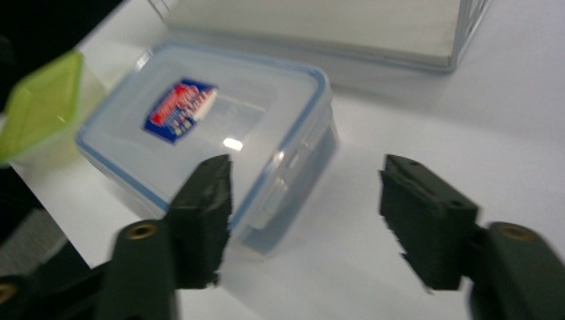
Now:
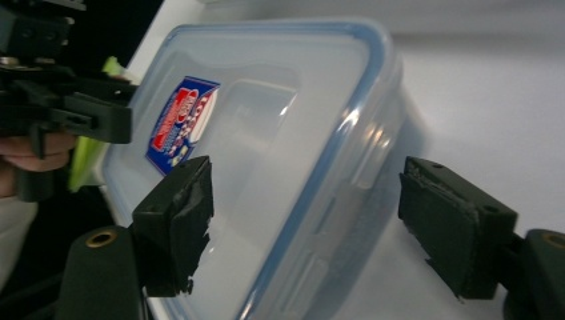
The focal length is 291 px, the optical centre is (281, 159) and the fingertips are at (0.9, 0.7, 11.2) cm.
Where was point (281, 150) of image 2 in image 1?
[259, 135]
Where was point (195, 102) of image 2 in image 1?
[195, 95]
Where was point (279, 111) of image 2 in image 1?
[259, 111]
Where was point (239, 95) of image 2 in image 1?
[233, 96]
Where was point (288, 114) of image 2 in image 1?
[265, 113]
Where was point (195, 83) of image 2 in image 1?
[193, 82]
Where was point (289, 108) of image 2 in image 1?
[266, 110]
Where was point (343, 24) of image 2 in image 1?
[306, 68]
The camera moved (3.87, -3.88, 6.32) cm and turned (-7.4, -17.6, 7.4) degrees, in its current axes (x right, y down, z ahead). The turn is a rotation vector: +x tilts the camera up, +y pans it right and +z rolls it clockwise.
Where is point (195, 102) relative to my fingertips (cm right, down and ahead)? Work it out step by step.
Same point in image 1: (195, 95)
Lens distortion: small
Without the rotation = (195, 95) rotated by (7.4, 17.6, -7.4) degrees = (276, 64)
Parallax in x = 276 - 195 = 81 px
Pixels from centre = 276 - 281 = -5 px
Depth = (focal length · move right - pixels from centre · move ahead) / parallax = (291 · 3.87 - (-5) · 6.32) / 81 = (1126.17 - (-31.6)) / 81 = 1157.77 / 81 = 14.3 cm
Right of the camera = (x - centre x) · depth / focal length = (195 - 281) · 14.3 / 291 = -4.2 cm
Down from the camera = (y - centre y) · depth / focal length = (102 - 159) · 14.3 / 291 = -2.8 cm
From the fingertips = (right, down, depth) - fingertips = (-4.2, -2.8, 14.3) - (0.9, 0.7, 11.2) = (-5.1, -3.5, 3.1) cm
Between the fingers? no
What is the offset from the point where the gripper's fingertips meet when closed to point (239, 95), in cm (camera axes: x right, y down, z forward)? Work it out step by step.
Same point in image 1: (233, 96)
Lens distortion: small
Without the rotation = (233, 96) rotated by (7.4, 17.6, -7.4) degrees = (312, 57)
Parallax in x = 312 - 239 = 73 px
Pixels from centre = 312 - 281 = 31 px
Depth = (focal length · move right - pixels from centre · move ahead) / parallax = (291 · 3.87 - 31 · 6.32) / 73 = (1126.17 - 195.92) / 73 = 930.25 / 73 = 12.7 cm
Right of the camera = (x - centre x) · depth / focal length = (239 - 281) · 12.7 / 291 = -1.8 cm
Down from the camera = (y - centre y) · depth / focal length = (95 - 159) · 12.7 / 291 = -2.8 cm
From the fingertips = (right, down, depth) - fingertips = (-1.8, -2.8, 12.7) - (0.9, 0.7, 11.2) = (-2.7, -3.5, 1.5) cm
Between the fingers? no
